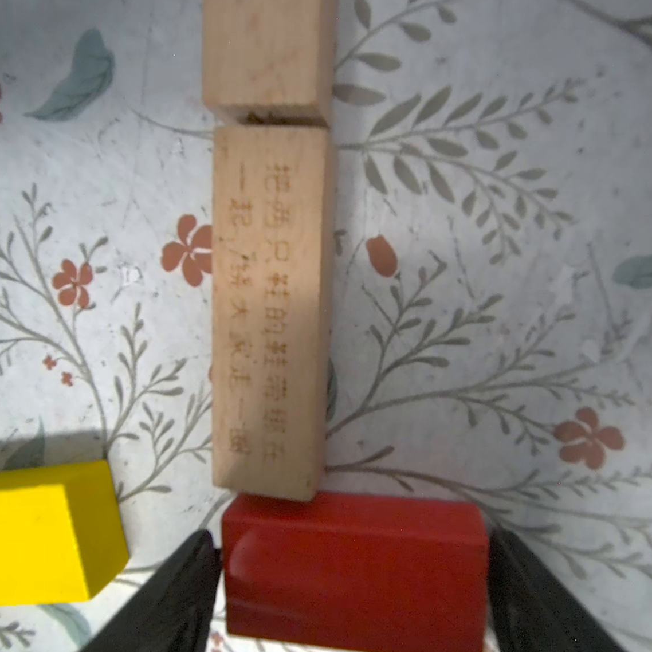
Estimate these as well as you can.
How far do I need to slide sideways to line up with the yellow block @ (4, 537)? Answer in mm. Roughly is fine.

left 91 mm

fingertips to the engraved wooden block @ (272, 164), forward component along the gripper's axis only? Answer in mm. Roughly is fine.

23 mm

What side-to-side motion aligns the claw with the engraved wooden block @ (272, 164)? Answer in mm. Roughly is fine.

left 18 mm

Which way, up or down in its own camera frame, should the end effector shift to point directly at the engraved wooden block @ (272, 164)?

up

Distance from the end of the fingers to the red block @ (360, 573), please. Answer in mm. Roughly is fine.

11 mm

